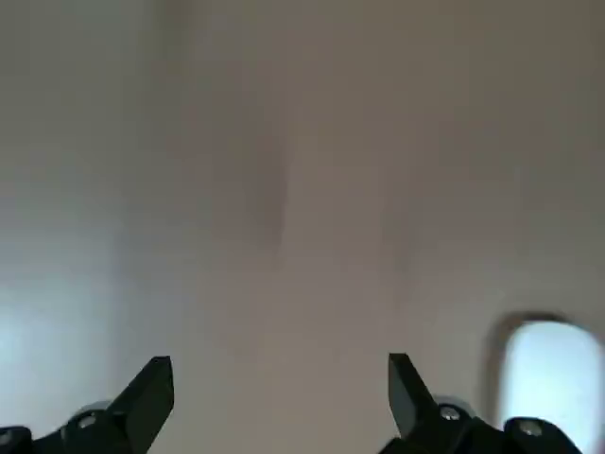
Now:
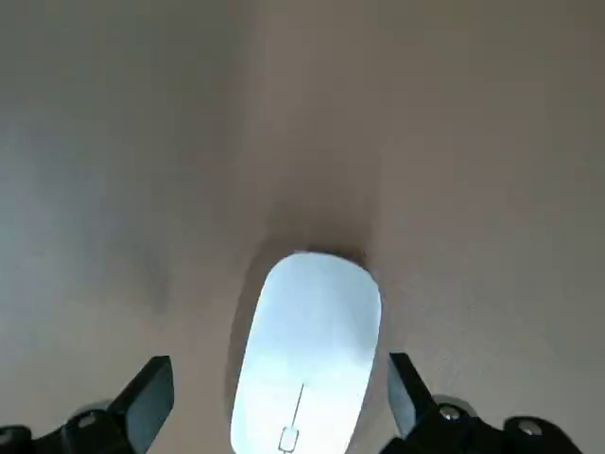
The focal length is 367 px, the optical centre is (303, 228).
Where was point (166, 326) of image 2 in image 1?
[432, 381]
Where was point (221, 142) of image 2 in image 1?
[458, 252]
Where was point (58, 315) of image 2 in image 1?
[355, 382]
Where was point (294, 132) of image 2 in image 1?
[508, 239]
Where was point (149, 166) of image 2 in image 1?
[410, 275]
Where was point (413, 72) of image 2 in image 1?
[588, 187]
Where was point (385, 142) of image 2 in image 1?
[573, 237]
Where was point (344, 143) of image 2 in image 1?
[544, 241]
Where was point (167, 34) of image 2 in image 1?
[413, 186]
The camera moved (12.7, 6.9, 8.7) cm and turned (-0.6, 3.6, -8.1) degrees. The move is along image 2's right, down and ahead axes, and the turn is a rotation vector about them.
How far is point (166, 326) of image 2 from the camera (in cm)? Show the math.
Same point in image 1: (432, 381)
Lens distortion: small
With the camera's turn undone = (432, 381) rotated by (0.6, -3.6, 8.1) degrees = (384, 388)
Disparity in x = 384 - 166 = 218 px
Pixels from centre = 384 - 303 = 81 px
Depth = (focal length * move right - pixels from centre * move ahead) / disparity = (367 * 12.7 - 81 * 8.7) / 218 = (4660.9 - 704.7) / 218 = 3956.2 / 218 = 18.1 cm
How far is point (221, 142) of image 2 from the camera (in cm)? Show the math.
Same point in image 1: (458, 252)
Lens distortion: small
With the camera's turn undone = (458, 252) rotated by (0.6, -3.6, 8.1) degrees = (427, 267)
Disparity in x = 427 - 221 = 206 px
Pixels from centre = 427 - 303 = 124 px
Depth = (focal length * move right - pixels from centre * move ahead) / disparity = (367 * 12.7 - 124 * 8.7) / 206 = (4660.9 - 1078.8) / 206 = 3582.1 / 206 = 17.4 cm
